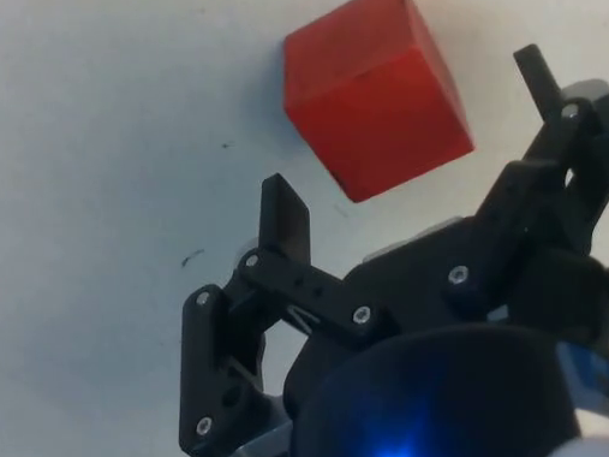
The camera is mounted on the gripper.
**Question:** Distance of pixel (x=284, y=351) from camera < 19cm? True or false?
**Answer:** False.

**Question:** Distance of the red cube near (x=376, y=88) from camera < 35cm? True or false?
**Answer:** True.

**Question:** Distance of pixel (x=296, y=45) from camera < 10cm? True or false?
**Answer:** False.

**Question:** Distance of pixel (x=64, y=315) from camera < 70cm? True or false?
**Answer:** True.

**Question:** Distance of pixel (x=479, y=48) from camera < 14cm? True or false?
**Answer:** False.

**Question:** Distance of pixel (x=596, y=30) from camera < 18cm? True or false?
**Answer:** False.

